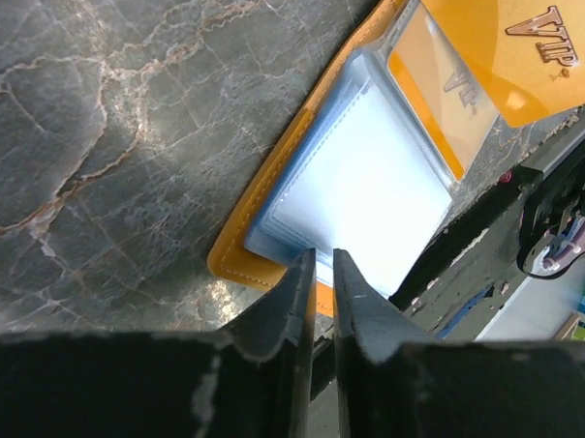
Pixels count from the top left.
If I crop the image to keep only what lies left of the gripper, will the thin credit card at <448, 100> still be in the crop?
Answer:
no
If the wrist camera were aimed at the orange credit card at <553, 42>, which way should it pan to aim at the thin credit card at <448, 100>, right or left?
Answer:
left
